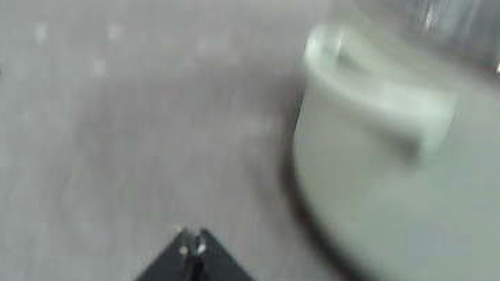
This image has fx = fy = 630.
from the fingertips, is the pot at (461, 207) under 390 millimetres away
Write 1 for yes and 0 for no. 1
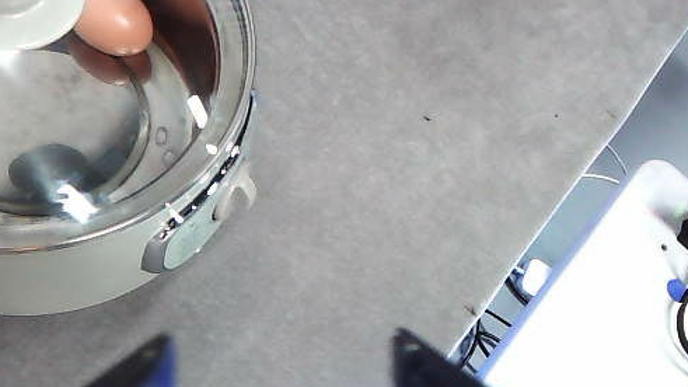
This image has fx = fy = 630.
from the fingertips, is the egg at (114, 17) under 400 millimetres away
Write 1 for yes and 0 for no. 1
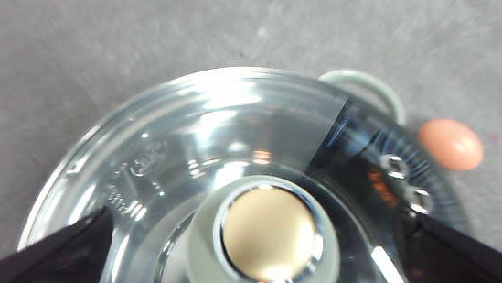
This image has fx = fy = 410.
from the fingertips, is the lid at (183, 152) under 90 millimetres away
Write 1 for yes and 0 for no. 0
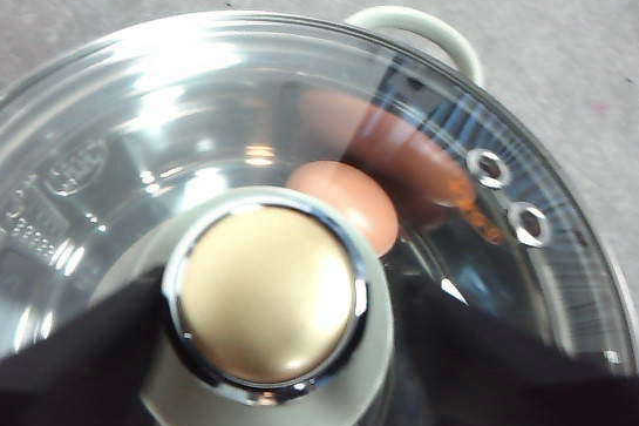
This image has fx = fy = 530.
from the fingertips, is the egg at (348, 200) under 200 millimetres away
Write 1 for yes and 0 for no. 1
